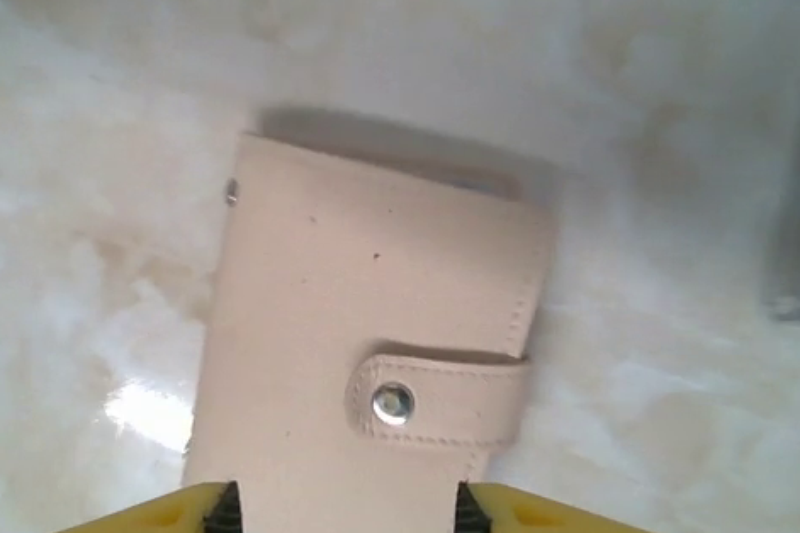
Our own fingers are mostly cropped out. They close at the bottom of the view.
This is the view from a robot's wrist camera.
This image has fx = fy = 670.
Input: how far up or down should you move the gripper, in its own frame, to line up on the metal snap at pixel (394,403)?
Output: Down 2.9 cm
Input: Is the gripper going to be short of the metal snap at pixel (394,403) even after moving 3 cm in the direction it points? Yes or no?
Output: yes
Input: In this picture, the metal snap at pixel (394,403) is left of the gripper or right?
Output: Right!
